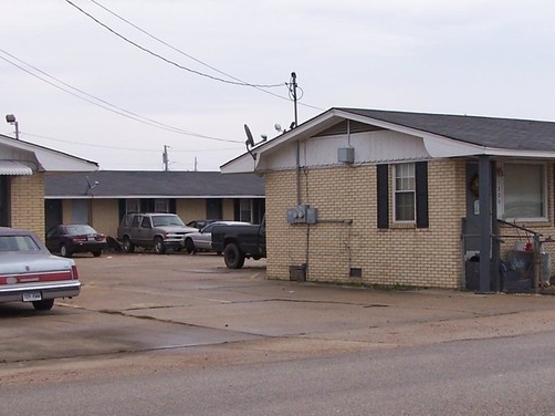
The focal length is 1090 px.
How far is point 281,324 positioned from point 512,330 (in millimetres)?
3800

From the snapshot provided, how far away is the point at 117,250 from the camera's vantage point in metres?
48.8

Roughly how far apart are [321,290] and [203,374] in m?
12.7

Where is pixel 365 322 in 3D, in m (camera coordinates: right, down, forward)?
(1.44, 1.87, 17.74)

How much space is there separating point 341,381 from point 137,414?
2458 mm

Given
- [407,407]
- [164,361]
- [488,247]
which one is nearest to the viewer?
[407,407]

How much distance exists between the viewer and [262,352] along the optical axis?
14.2 m

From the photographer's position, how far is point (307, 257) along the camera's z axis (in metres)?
26.7

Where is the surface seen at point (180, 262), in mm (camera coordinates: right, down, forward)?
(-3343, 1896, 37742)

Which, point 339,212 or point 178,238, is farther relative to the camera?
point 178,238

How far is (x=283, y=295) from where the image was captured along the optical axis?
23.2m

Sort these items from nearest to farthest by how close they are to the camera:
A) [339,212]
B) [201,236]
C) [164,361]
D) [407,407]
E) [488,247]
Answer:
[407,407] < [164,361] < [488,247] < [339,212] < [201,236]

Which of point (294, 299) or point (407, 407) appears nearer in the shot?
point (407, 407)

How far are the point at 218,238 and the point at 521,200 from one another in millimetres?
14326

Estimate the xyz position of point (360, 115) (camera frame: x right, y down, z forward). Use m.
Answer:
(1.87, -2.07, 24.47)

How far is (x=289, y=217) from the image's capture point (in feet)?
88.2

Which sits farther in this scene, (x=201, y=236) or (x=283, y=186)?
(x=201, y=236)

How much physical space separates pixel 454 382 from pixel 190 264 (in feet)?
85.2

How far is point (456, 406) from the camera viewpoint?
30.4 feet

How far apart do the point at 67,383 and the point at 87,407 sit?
1.84 m

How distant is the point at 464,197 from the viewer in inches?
888

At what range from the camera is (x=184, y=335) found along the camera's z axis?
1630 cm

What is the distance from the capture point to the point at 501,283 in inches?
868
